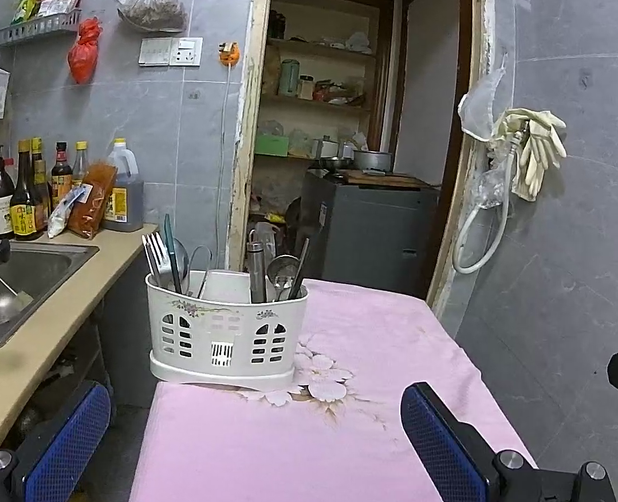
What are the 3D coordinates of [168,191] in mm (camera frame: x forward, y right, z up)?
(919, -386, 171)

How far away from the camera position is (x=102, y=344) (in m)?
0.999

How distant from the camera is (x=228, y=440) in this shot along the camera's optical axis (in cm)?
32.2

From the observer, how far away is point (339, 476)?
0.302 meters

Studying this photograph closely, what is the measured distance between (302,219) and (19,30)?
149.0 centimetres

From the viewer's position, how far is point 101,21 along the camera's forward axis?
71.4cm

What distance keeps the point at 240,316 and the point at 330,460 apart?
0.600 ft

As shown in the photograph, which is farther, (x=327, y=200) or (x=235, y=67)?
(x=327, y=200)

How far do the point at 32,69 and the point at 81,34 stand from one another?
0.217m

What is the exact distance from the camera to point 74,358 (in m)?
0.801

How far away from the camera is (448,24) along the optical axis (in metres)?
1.342

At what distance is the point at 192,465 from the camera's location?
0.282 m

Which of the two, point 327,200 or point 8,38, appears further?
point 327,200

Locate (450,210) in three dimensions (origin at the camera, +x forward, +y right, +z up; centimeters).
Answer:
(112.0, 47.9, 14.1)

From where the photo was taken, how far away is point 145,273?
3.175ft

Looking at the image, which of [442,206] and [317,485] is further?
[442,206]

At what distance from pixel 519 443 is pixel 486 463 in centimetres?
43.5

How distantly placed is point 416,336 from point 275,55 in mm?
2004

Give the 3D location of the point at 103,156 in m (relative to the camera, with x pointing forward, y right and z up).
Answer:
(0.848, -0.565, 0.281)

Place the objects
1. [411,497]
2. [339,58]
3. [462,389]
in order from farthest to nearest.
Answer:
[339,58] > [462,389] > [411,497]

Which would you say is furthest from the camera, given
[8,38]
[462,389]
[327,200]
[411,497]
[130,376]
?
[327,200]

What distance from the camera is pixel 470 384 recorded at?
47.2cm

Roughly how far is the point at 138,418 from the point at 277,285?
41.09 inches
